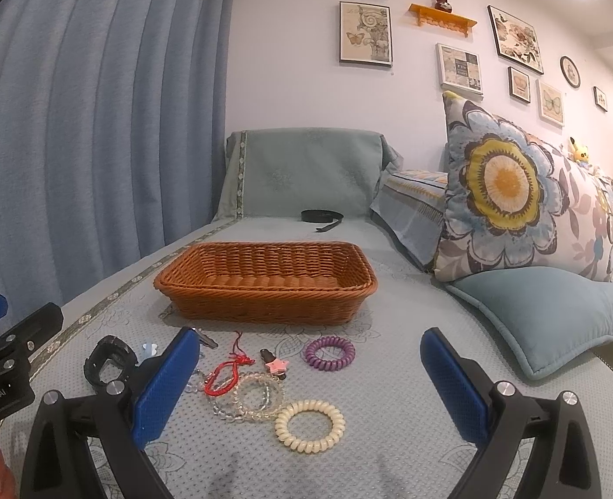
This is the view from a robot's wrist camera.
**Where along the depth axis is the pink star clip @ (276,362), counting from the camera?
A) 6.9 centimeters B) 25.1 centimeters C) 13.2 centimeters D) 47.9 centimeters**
B

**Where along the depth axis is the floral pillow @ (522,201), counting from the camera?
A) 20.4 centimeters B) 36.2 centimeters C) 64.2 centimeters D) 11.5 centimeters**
B

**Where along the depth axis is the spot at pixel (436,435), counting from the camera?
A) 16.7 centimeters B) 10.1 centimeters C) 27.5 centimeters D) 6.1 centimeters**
A

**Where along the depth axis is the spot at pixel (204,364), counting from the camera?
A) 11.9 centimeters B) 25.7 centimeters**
B

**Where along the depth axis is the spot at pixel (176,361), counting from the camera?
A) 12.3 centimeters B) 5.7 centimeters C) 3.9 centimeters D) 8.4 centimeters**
D

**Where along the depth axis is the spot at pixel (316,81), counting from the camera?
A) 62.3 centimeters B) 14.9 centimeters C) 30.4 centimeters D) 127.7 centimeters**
D

